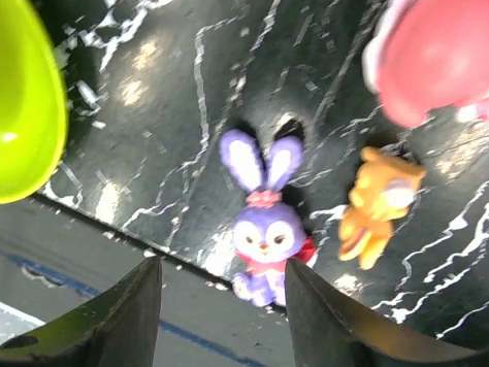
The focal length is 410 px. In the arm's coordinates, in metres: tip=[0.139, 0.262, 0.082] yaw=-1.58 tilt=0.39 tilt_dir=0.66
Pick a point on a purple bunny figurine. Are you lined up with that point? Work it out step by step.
Purple bunny figurine: at (269, 236)
Spot straight below the gripper: (253, 186)
Error right in the image ≈ 0.011 m
Error up in the image ≈ -0.018 m
Image right, in the arm's axes = (cos(yaw), sin(yaw)) = (cos(-1.58), sin(-1.58)) = (-0.009, -1.000)
Image up, in the arm's axes = (-sin(yaw), cos(yaw)) = (1.000, -0.009)
Move = error right × image right + error up × image up = 0.011 × (-0.009, -1.000) + (-0.018) × (1.000, -0.009) = (-0.018, -0.011) m
New position = tip + move = (0.139, 0.262) + (-0.018, -0.011) = (0.121, 0.251) m
Distance to move = √((-0.018)² + (-0.011)²) = 0.021 m
Lined up (within 0.02 m)? 0.021 ≥ 0.02, so no
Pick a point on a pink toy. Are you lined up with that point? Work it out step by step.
Pink toy: at (448, 45)
Spot straight below the gripper: (253, 186)
Error right in the image ≈ 0.066 m
Error up in the image ≈ 0.072 m
Image right, in the arm's axes = (cos(yaw), sin(yaw)) = (cos(-1.58), sin(-1.58)) = (-0.009, -1.000)
Image up, in the arm's axes = (-sin(yaw), cos(yaw)) = (1.000, -0.009)
Move = error right × image right + error up × image up = 0.066 × (-0.009, -1.000) + 0.072 × (1.000, -0.009) = (0.071, -0.067) m
New position = tip + move = (0.139, 0.262) + (0.071, -0.067) = (0.210, 0.195) m
Distance to move = √(0.071² + (-0.067)²) = 0.098 m
Lined up (within 0.02 m)? 0.098 ≥ 0.02, so no
